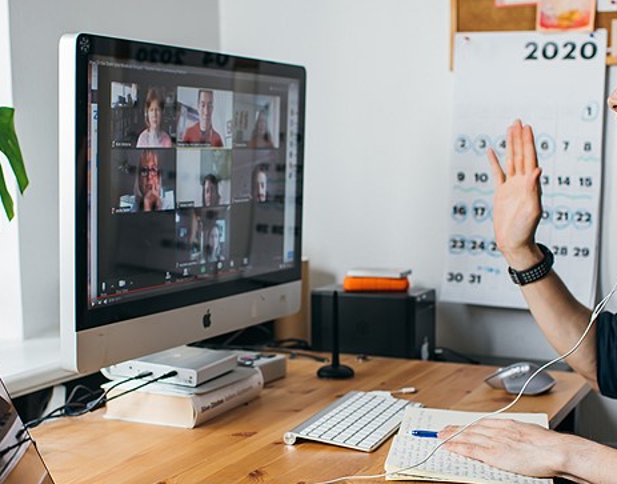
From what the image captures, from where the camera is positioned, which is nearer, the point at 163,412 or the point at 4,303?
the point at 163,412

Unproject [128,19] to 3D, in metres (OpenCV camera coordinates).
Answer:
(-0.42, -0.52, 2.39)

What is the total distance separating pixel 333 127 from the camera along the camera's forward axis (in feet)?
8.45

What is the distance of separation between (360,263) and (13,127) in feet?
3.25

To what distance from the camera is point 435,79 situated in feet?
8.03

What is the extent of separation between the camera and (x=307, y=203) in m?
2.63

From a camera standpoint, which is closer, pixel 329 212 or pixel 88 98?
pixel 88 98

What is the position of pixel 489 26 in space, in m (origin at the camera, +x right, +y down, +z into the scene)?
(0.42, -0.50, 2.35)

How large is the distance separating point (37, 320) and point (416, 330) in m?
0.82

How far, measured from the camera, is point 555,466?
4.40 ft

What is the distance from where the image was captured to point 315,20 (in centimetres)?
258

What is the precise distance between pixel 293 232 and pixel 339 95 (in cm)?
66

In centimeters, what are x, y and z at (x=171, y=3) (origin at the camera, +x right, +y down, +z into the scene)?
(-34, -59, 254)

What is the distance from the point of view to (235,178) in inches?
71.5

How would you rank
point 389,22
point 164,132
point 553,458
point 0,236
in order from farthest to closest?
point 389,22 > point 0,236 > point 164,132 > point 553,458

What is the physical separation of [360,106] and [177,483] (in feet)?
4.56

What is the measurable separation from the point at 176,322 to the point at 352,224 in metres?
0.98

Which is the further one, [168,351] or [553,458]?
[168,351]

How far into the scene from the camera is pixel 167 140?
1624mm

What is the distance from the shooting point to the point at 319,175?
2.61 m

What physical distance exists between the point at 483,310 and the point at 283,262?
66 centimetres

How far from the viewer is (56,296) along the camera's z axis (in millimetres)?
2194

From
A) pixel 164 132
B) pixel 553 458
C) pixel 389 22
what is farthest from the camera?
pixel 389 22
